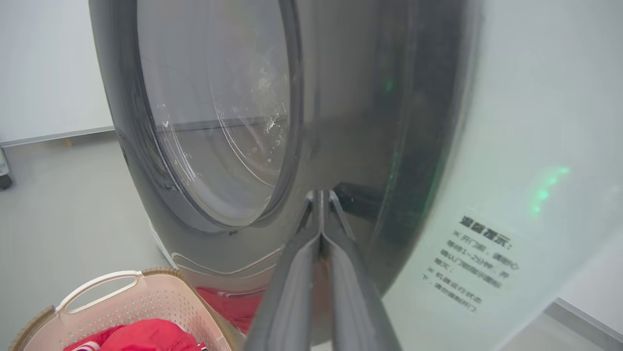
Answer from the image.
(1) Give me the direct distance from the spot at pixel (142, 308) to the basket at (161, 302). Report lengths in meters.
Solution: 0.027 m.
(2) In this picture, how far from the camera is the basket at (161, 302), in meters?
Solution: 0.396 m.
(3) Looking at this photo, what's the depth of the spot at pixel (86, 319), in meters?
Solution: 0.327 m.
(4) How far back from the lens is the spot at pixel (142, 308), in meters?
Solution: 0.383 m.
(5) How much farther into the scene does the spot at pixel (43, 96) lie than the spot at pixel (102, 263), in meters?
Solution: 0.214 m.
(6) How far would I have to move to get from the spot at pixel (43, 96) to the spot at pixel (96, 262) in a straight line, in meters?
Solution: 0.680 m.
